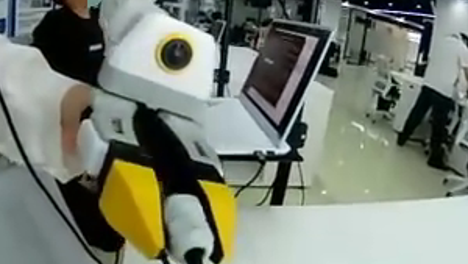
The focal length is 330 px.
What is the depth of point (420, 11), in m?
4.67
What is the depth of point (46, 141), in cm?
27.8
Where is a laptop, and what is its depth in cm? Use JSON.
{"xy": [245, 124], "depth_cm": 72.1}
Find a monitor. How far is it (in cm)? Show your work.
Location: (290, 57)
Edges: (260, 121), (306, 23)
Size in the image = √((306 − 260)² + (121 − 23)²) = 108 px
True size ≈ 23.4 cm
Distance = focal length × true size ÷ size in the image = 330 × 23.4 ÷ 108 = 71.5 cm
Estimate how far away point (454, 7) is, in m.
4.35
